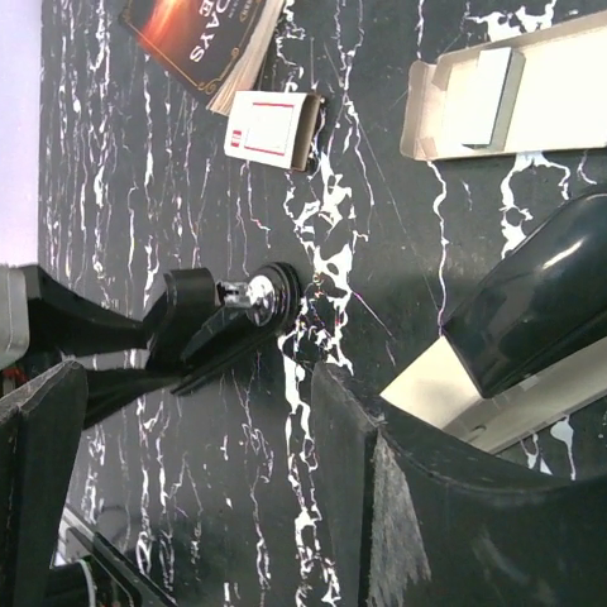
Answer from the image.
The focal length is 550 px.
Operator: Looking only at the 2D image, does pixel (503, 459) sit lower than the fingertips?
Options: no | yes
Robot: yes
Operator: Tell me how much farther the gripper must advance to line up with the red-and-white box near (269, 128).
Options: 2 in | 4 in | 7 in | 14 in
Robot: 7 in
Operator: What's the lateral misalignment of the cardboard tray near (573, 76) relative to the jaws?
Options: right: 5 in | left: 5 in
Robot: right: 5 in
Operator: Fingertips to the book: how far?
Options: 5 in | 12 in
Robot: 12 in
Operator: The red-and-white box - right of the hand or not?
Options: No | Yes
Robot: Yes
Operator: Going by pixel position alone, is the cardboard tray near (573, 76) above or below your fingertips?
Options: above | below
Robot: above
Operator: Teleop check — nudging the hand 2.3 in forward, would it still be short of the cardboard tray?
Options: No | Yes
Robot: Yes
